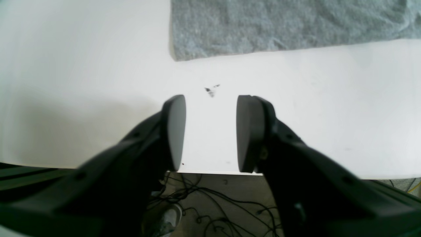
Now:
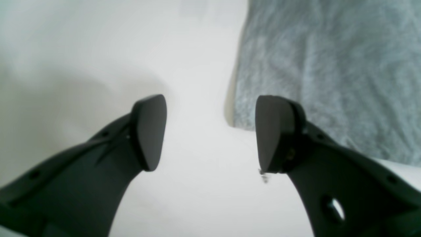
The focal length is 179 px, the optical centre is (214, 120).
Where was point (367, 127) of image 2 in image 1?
[293, 24]
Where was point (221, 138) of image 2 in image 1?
[170, 72]
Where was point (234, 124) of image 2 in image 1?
[177, 58]
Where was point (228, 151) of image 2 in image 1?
[177, 81]
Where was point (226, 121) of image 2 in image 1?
[171, 58]
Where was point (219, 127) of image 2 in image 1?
[167, 64]
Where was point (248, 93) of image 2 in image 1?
[183, 30]
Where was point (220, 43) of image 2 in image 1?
out of view
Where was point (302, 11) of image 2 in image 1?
out of view
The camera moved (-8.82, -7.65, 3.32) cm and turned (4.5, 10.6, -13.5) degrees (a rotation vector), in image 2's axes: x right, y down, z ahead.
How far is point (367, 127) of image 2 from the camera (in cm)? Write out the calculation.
Match in image 1: (293, 24)
Lens distortion: small
With the camera's turn undone = (293, 24) rotated by (-4.5, -10.6, 13.5) degrees = (271, 62)
Shift in x = 271 − 367 = -96 px
Pixels from centre = 271 − 214 = 57 px
Depth = (focal length × move right − pixels from centre × move ahead) ÷ shift = (179 × (-8.82) − 57 × 3.32) ÷ (-96) = (-1578.78 − 189.24) ÷ (-96) = -1768.02 ÷ (-96) = 18.4 cm
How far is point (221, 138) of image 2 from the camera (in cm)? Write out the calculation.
Match in image 1: (170, 72)
Lens distortion: small
With the camera's turn undone = (170, 72) rotated by (-4.5, -10.6, 13.5) degrees = (146, 71)
Shift in x = 146 − 221 = -75 px
Pixels from centre = 146 − 214 = -68 px
Depth = (focal length × move right − pixels from centre × move ahead) ÷ shift = (179 × (-8.82) − (-68) × 3.32) ÷ (-75) = (-1578.78 − (-225.76)) ÷ (-75) = -1353.02 ÷ (-75) = 18.0 cm
